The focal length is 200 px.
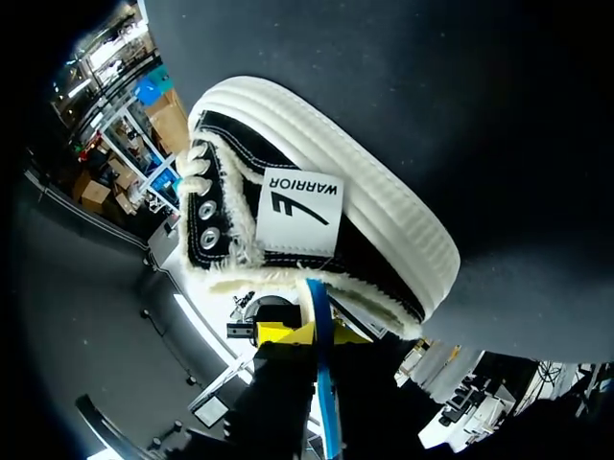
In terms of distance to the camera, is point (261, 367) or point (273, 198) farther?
point (273, 198)

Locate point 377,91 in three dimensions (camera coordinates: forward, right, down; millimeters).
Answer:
(62, 24, -62)

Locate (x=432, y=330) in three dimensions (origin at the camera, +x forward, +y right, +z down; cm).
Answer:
(20.9, 14.2, 10.9)

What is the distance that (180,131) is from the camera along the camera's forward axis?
23.27 inches

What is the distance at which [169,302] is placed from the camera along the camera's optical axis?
2.351 metres

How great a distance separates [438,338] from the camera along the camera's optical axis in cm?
21.4

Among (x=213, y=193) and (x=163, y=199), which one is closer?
(x=213, y=193)

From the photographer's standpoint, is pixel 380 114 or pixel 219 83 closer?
pixel 380 114

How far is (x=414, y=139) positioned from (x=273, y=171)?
2.52 inches

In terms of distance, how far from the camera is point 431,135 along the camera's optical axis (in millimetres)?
61

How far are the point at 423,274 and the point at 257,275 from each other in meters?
0.076

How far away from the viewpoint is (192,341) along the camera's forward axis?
89.58 inches

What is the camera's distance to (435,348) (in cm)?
126.0

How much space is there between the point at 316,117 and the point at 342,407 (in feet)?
0.414

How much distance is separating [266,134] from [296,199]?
4.1cm

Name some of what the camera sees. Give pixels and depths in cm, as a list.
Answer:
- shoe (289, 205): 8.6 cm

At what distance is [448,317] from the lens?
0.156 m

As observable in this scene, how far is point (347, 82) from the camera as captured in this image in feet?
0.222
